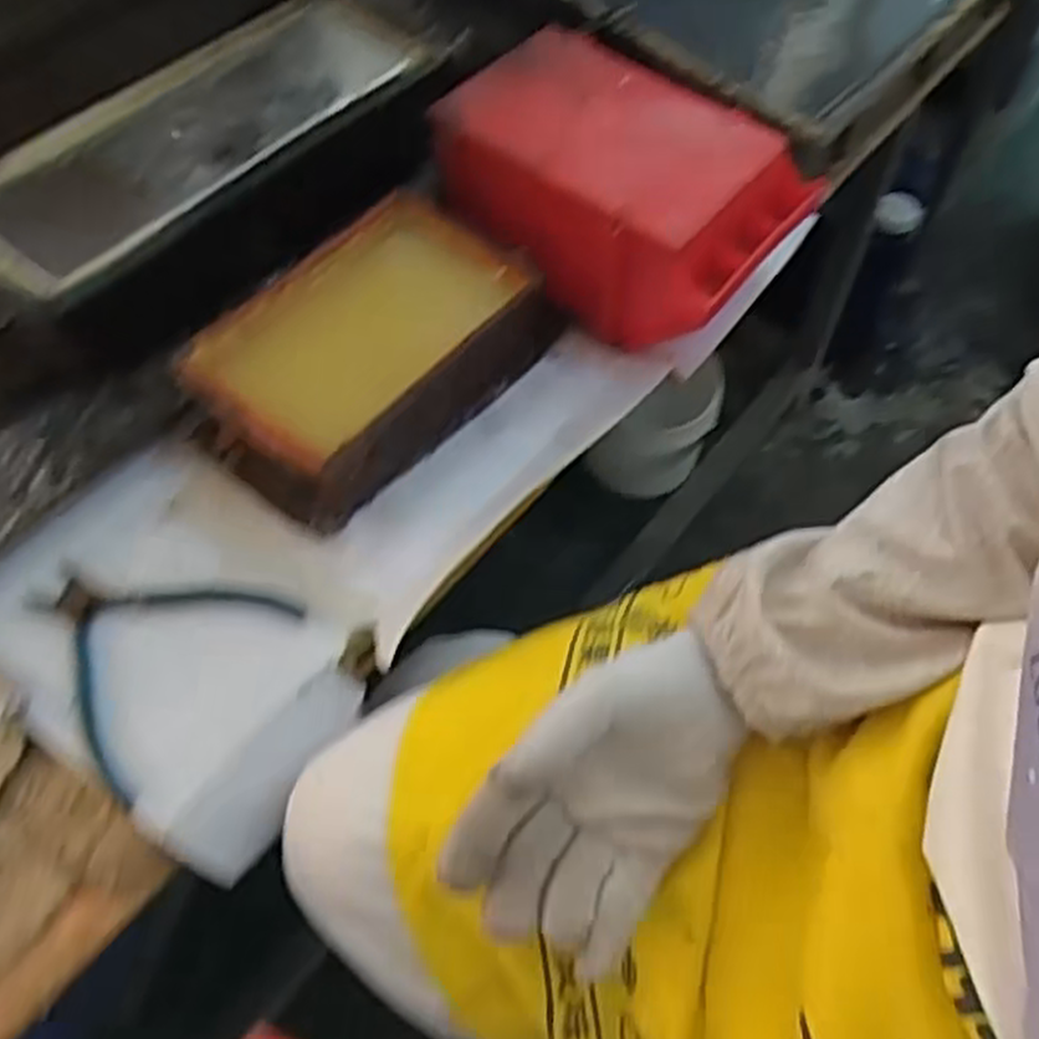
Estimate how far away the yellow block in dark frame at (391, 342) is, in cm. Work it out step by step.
Edge pixels: (226, 464), (495, 243)
True size ≈ 22.1 cm
Size in the image = √((495 - 226)² + (464 - 243)²) = 348 px
Focal length ≈ 930 px
Distance from the camera = focal length × true size / size in the image = 930 × 22.1 / 348 = 59.1 cm
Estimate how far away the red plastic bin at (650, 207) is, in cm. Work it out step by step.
Edge pixels: (499, 58), (741, 285)
True size ≈ 22.6 cm
Size in the image = √((741 - 499)² + (285 - 58)²) = 332 px
Distance from the camera = focal length × true size / size in the image = 930 × 22.6 / 332 = 63.3 cm
